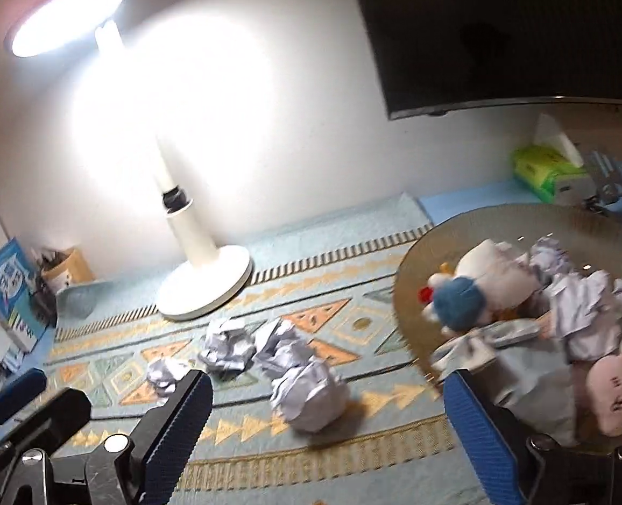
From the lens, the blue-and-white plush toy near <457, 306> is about 8.0 inches away.
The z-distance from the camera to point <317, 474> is 7.7 inches.
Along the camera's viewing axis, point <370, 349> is 11.1 inches out.
